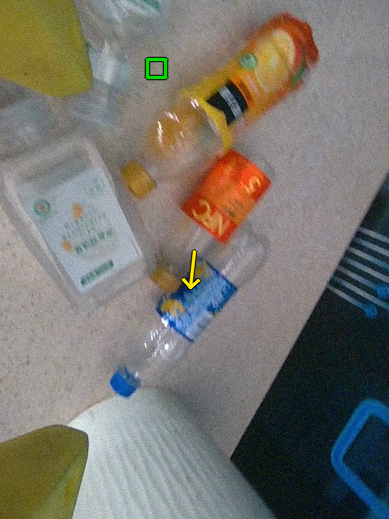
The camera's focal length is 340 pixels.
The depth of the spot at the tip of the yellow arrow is 35.8 cm.
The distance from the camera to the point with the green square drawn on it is 28.1 cm.
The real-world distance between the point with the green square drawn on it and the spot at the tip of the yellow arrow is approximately 20.8 cm.
